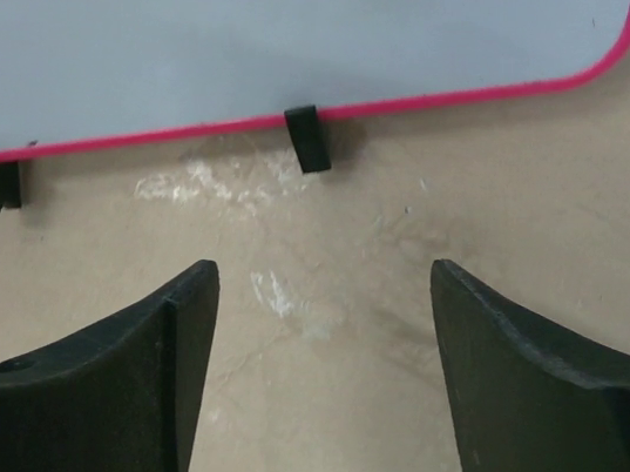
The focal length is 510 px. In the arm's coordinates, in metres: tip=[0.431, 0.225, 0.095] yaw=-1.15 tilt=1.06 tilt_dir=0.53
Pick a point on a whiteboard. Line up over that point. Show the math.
Whiteboard: pixel (48, 38)
Going straight down, the gripper lands at: (359, 278)
Error right in the image ≈ -0.105 m
Error up in the image ≈ 0.085 m
Image right, in the arm's axes = (cos(yaw), sin(yaw)) = (cos(-1.15), sin(-1.15)) = (0.408, -0.913)
Image up, in the arm's axes = (-sin(yaw), cos(yaw)) = (0.913, 0.408)
Move = error right × image right + error up × image up = -0.105 × (0.408, -0.913) + 0.085 × (0.913, 0.408) = (0.035, 0.131) m
New position = tip + move = (0.431, 0.225) + (0.035, 0.131) = (0.466, 0.356) m
Distance to move = √(0.035² + 0.131²) = 0.136 m
Lined up already (within 0.02 m)? 0.136 ≥ 0.02, so no
